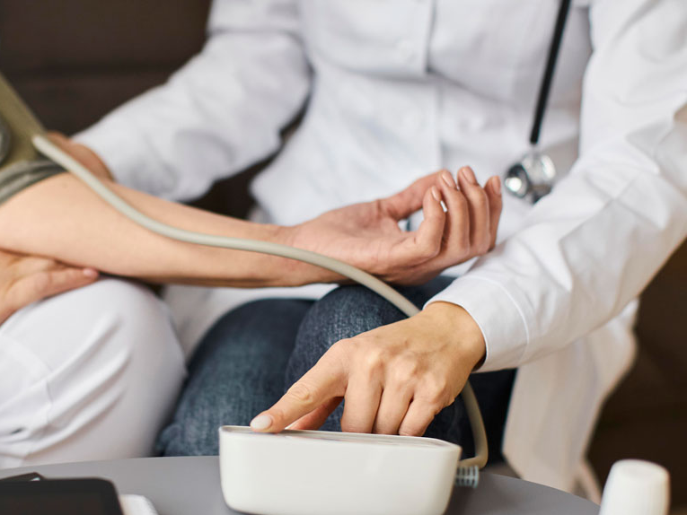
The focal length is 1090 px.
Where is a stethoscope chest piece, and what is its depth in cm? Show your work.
Pixel: (531, 176)
Edges: (509, 192), (552, 161)
Size in pixels = sqrt((552 - 509)^2 + (192 - 161)^2) = 53 px
Physical size: about 4.2 cm
Distance from the camera = focal length * physical size / size in pixels = 1090 * 4.2 / 53 = 86.4 cm
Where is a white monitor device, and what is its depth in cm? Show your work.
Pixel: (336, 476)
Edges: (221, 469), (453, 482)
Size in pixels = sqrt((453 - 221)^2 + (482 - 469)^2) = 232 px
Physical size: about 11.6 cm
Distance from the camera = focal length * physical size / size in pixels = 1090 * 11.6 / 232 = 54.5 cm
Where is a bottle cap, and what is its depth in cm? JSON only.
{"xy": [635, 501], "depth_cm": 49.3}
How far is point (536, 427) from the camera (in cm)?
87.2
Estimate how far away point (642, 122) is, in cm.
79.2
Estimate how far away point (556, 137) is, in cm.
93.1
